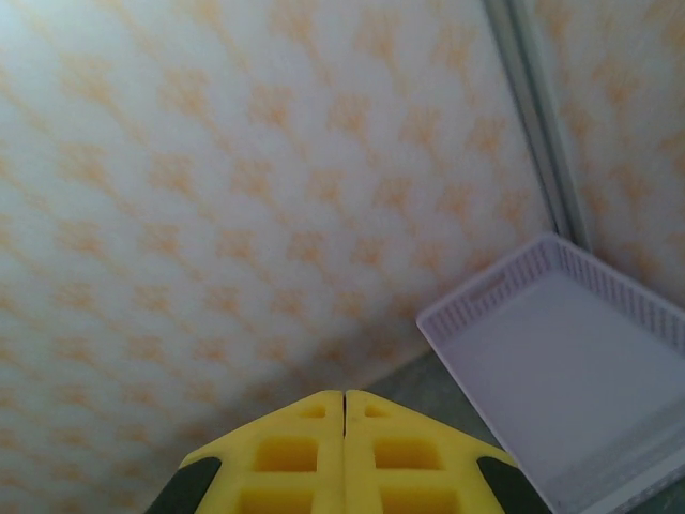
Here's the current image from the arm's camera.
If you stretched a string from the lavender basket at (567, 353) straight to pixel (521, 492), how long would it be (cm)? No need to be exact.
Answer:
It comes to 61 centimeters.
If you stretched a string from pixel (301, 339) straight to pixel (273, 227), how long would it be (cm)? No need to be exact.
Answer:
It comes to 21 centimeters.
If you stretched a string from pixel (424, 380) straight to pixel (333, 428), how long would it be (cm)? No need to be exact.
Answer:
It comes to 64 centimeters.
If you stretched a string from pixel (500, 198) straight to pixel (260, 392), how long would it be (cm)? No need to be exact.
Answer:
It comes to 50 centimeters.
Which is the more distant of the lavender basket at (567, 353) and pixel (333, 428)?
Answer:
The lavender basket at (567, 353).
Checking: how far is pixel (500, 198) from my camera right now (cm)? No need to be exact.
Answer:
It's 61 centimeters away.
